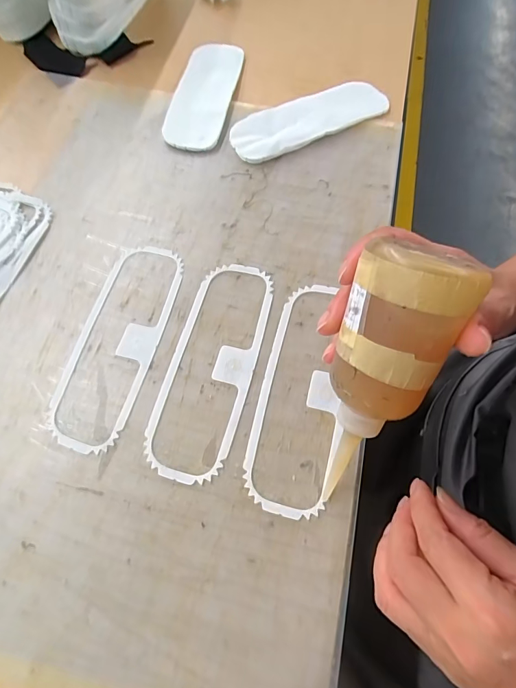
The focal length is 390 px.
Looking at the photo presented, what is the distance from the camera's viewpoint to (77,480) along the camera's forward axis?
291 millimetres

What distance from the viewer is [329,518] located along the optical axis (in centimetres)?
27.7

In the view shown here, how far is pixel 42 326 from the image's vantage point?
0.343m

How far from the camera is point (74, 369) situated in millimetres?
328

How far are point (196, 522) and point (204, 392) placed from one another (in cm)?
9.6

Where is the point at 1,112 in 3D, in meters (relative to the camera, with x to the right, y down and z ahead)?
(-0.294, -0.265, 0.451)

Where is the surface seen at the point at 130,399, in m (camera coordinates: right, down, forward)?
(-0.102, 0.045, 0.315)

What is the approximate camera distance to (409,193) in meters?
1.480

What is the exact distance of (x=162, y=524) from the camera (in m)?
0.279

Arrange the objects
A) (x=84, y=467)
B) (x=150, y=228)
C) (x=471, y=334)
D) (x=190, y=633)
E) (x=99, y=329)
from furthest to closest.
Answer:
(x=150, y=228) > (x=99, y=329) > (x=84, y=467) > (x=190, y=633) > (x=471, y=334)

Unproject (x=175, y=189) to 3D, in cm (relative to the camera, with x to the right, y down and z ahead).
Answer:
(-8.7, -16.1, 41.1)

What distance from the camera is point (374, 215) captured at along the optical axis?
0.388 m

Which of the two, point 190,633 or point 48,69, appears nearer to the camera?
point 190,633

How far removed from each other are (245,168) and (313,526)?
1.156ft

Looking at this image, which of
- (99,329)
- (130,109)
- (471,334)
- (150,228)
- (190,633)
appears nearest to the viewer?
(471,334)

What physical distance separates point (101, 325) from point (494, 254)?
1.440 metres

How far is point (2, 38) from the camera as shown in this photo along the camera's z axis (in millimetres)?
503

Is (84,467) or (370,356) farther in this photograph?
(84,467)

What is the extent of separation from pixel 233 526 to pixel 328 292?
20.7 cm

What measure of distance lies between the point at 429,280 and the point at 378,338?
1.52 inches

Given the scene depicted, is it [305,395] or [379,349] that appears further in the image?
[305,395]

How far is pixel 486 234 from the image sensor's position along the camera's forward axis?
1.355 m

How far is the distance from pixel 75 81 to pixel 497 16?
7.253ft
